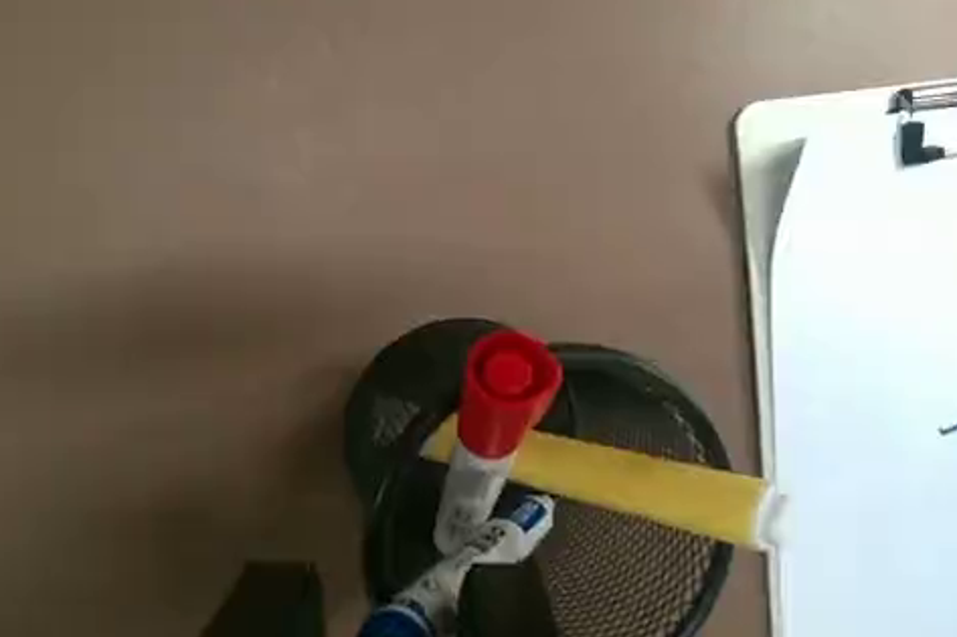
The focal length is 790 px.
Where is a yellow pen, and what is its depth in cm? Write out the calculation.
Location: (622, 482)
Endpoints: (642, 517), (655, 458)
Apparent span = √((655 - 642)² + (517 - 458)²) = 60 px
Physical span ≈ 1.4 cm
Distance from the camera = focal length · physical span / apparent span = 790 · 1.4 / 60 = 18.4 cm
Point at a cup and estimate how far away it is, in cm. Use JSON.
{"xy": [652, 559], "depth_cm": 20.8}
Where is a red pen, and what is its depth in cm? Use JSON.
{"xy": [490, 413], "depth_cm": 14.7}
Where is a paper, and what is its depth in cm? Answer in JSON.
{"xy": [925, 530], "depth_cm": 31.8}
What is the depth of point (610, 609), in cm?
21.1
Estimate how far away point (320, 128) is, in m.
0.246
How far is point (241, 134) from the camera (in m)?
0.241
